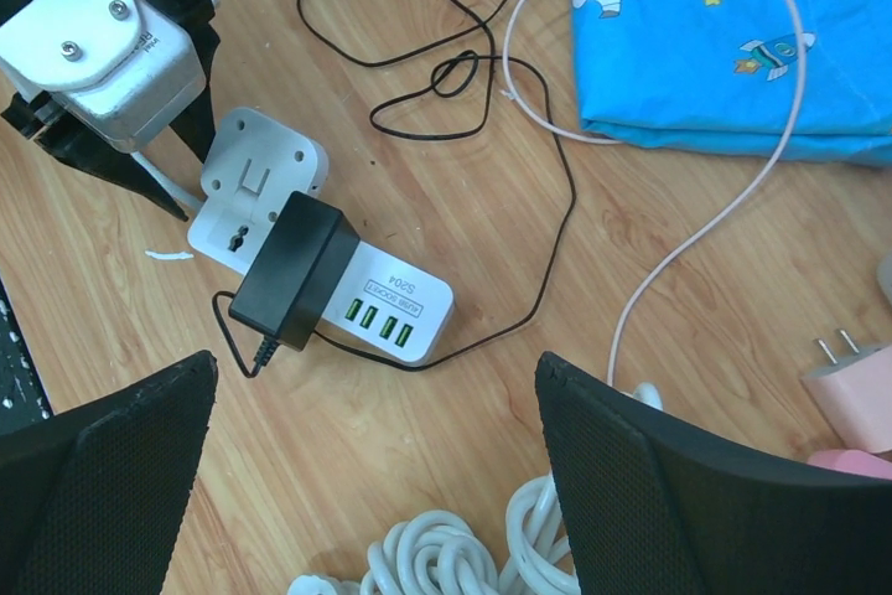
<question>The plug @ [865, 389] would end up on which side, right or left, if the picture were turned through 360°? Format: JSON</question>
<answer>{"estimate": "right"}</answer>
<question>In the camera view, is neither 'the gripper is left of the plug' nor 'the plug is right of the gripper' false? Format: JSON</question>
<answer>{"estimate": "yes"}</answer>
